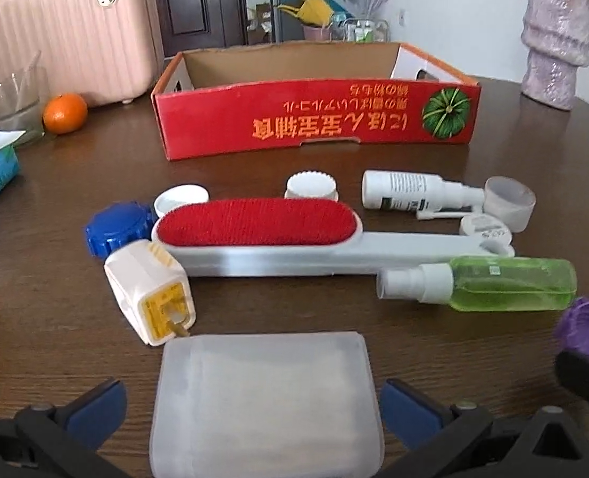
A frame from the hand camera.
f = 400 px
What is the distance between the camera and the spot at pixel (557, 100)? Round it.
59 centimeters.
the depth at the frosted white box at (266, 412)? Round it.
14 centimeters.
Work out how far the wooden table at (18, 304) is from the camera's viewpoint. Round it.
23 centimeters.
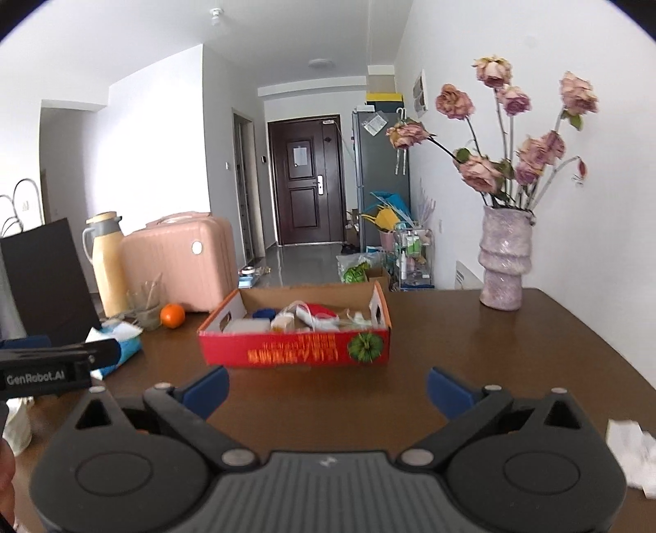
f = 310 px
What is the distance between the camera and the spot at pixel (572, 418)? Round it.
6 centimeters.
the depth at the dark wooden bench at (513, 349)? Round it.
51 centimeters.
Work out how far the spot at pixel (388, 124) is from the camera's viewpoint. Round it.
282 centimeters.
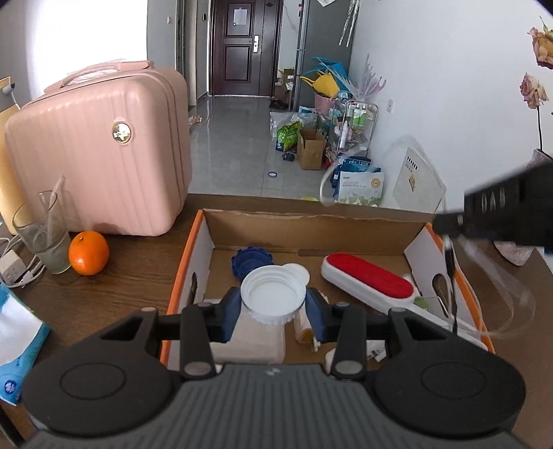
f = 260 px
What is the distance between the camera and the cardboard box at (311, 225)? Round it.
35 centimeters.
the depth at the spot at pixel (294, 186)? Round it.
201 centimeters.
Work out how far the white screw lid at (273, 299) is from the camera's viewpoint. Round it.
14 centimeters.
